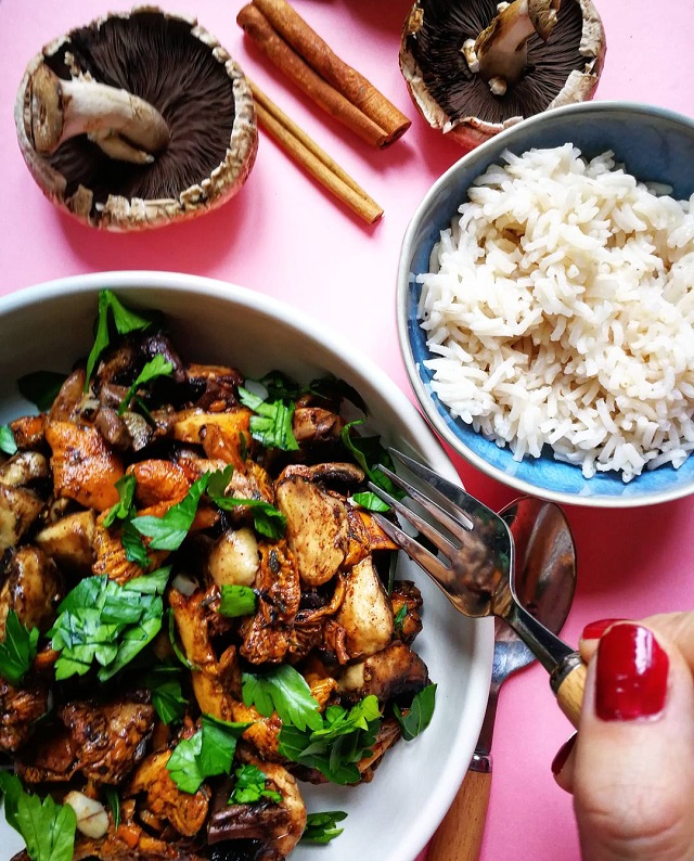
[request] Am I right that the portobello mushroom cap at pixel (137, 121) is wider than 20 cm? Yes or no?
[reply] no
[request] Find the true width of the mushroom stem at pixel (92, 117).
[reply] 1.8 cm
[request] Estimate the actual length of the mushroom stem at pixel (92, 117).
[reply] 5.0 cm
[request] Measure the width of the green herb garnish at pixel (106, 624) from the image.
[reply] 3.0 cm
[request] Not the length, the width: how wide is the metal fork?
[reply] 2.8 cm
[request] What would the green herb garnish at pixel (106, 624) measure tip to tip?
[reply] 4.7 cm
